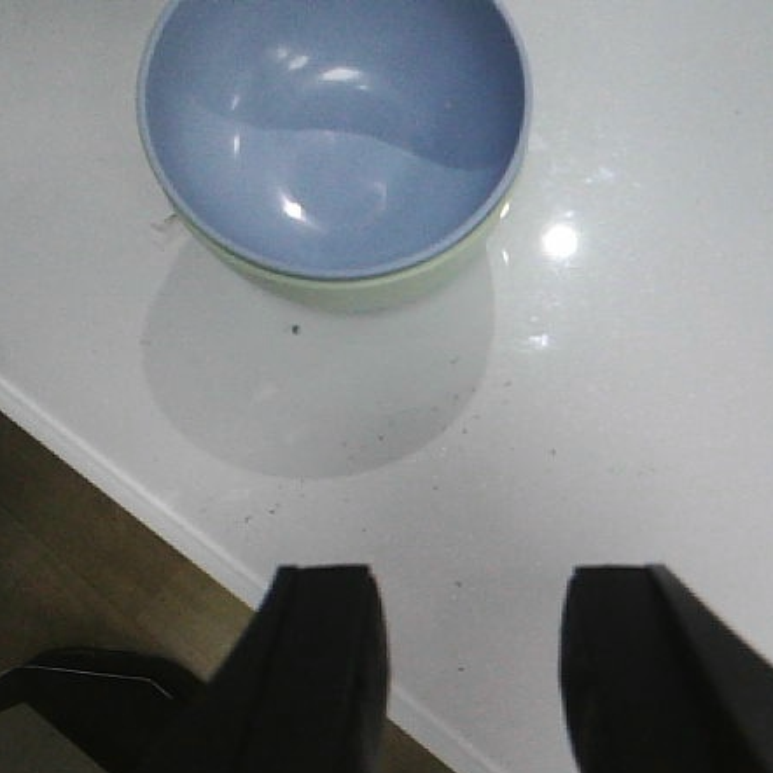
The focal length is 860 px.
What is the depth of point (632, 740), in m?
0.082
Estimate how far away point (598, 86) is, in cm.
39.9
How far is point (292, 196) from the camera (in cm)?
36.1
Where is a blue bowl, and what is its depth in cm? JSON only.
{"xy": [336, 140], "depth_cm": 36.3}
